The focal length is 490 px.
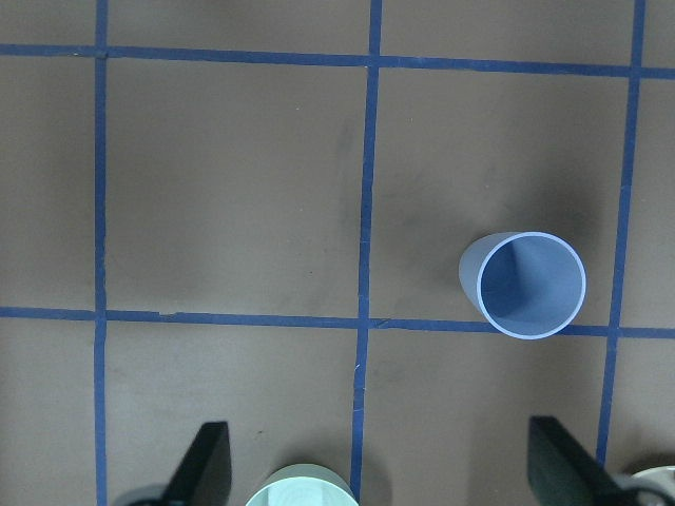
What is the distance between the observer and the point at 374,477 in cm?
47.4

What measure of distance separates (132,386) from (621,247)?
1.559 ft

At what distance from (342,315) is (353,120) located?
17.8cm

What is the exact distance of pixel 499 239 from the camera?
365 mm

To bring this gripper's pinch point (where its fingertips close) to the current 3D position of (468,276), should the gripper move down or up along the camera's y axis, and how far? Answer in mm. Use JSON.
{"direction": "up", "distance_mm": 39}

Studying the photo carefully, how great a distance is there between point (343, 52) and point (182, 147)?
166 mm

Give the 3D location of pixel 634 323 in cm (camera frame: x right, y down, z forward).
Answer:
(27.7, 6.6, 46.0)

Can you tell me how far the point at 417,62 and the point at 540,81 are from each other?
0.112 meters

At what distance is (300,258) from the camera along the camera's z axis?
1.482 ft

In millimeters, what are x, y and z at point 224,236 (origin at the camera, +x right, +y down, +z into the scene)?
(-106, -15, 449)

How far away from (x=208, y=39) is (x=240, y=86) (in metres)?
0.049

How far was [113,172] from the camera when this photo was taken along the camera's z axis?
442mm

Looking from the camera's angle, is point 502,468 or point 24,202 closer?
point 24,202

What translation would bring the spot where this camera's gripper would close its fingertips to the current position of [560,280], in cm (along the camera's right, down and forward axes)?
(15.8, -3.6, 21.7)

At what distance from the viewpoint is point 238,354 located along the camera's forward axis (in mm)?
461

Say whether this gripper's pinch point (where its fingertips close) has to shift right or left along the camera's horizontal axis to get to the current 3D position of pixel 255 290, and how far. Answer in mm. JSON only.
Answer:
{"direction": "left", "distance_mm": 90}

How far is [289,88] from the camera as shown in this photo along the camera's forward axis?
1.429 ft

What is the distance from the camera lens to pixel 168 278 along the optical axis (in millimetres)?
453

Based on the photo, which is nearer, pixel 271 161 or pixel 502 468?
pixel 271 161

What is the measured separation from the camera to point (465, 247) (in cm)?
45.2

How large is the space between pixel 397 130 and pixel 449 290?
0.154m

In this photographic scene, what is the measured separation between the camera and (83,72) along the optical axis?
0.433 meters

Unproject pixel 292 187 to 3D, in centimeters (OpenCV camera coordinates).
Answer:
(-4.3, -6.0, 44.5)

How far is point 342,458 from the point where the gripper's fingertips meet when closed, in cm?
34.2
